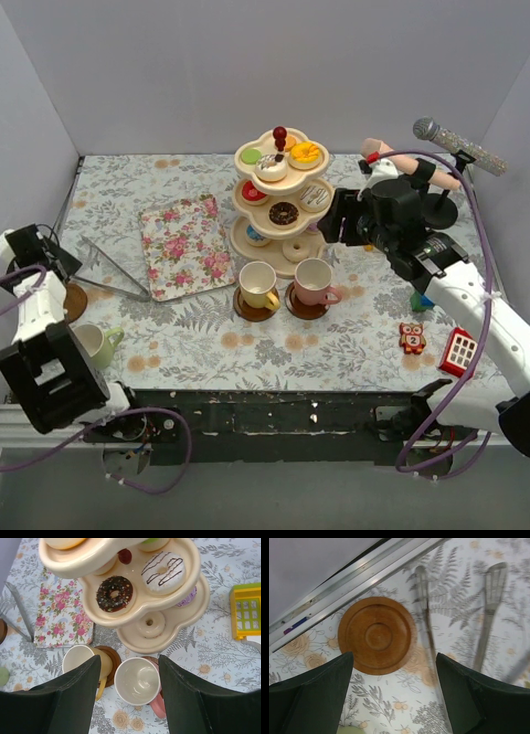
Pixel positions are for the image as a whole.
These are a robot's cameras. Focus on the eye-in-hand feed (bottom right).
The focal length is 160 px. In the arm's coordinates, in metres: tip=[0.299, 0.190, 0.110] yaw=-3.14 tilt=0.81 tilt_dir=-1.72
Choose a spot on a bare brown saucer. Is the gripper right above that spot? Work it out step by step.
Bare brown saucer: at (377, 635)
Where the gripper would land: (386, 645)
Error right in the image ≈ -0.013 m
Error up in the image ≈ 0.015 m
Image right, in the arm's axes = (cos(yaw), sin(yaw)) = (cos(-3.14), sin(-3.14)) = (-1.000, -0.002)
Image up, in the arm's axes = (-sin(yaw), cos(yaw)) = (0.002, -1.000)
Move = error right * image right + error up * image up = -0.013 * (-1.000, -0.002) + 0.015 * (0.002, -1.000) = (0.013, -0.015) m
Target = tip + move = (0.299, 0.190) + (0.013, -0.015) = (0.312, 0.175) m
Distance to move = sqrt(0.013^2 + (-0.015)^2) = 0.01985 m
Lined up (within 0.02 m)? 0.01985 < 0.02, so yes
